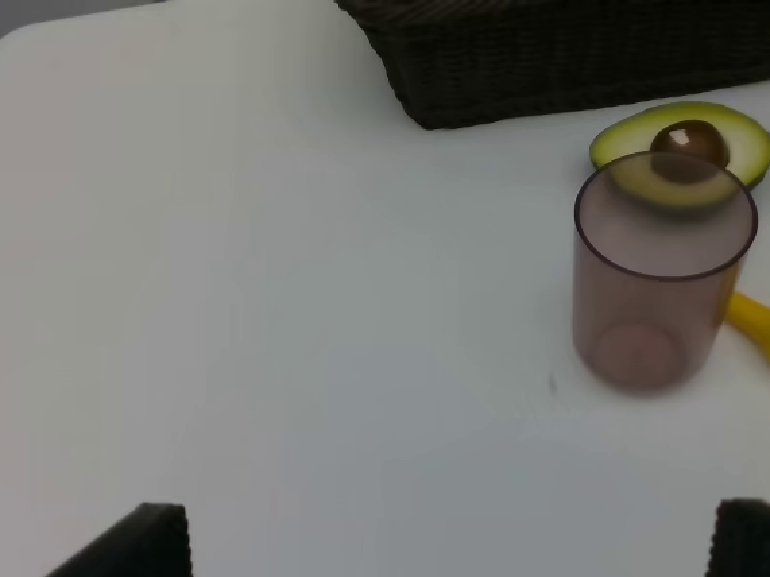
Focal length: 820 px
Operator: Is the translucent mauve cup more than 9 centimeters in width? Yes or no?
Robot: No
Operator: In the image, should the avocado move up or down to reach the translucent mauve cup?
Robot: Down
